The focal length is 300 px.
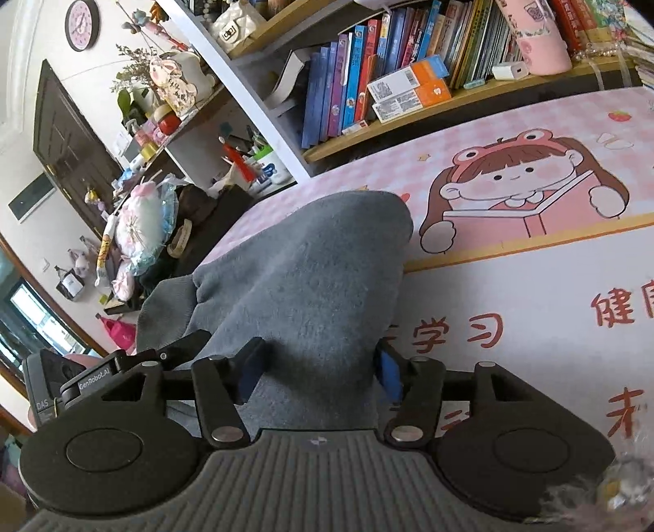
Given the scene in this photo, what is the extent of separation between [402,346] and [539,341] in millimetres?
91

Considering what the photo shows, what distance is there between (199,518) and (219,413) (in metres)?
0.03

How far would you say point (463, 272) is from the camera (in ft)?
0.68

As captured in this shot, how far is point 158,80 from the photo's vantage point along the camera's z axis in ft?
1.87

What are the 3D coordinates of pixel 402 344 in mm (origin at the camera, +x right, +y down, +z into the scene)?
(58, 48, 194)

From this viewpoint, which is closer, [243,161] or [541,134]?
[541,134]

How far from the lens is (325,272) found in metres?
0.14

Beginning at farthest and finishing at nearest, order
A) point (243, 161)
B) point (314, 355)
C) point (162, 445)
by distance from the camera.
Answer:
point (243, 161) → point (314, 355) → point (162, 445)

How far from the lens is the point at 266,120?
1.859 ft

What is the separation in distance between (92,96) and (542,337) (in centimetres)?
182.1

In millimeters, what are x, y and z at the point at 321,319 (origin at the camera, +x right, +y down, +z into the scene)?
(2, 20, 127)

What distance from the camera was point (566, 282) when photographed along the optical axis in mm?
144

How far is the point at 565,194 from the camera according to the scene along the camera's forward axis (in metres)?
0.19

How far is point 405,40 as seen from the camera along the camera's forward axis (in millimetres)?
419

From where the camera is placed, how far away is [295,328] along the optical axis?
12.9cm

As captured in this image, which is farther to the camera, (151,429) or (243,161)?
(243,161)

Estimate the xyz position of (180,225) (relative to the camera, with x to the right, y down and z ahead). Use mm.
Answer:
(-336, -117, 703)

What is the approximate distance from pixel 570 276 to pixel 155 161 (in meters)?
1.10

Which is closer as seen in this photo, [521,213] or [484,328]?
[484,328]

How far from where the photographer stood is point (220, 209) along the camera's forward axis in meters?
0.73

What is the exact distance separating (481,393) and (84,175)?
93.74 inches

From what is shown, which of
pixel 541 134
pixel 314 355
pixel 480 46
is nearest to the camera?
pixel 314 355

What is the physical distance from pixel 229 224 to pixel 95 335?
2268 millimetres
